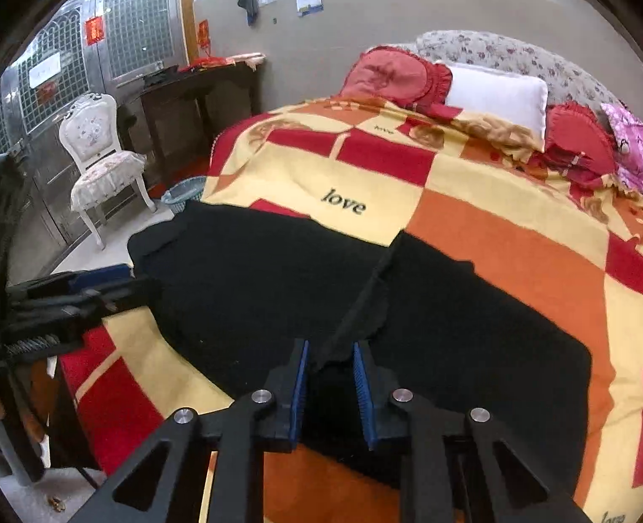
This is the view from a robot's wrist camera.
depth at the patterned blanket seen at (505,251): 20.2cm
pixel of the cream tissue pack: not in this picture
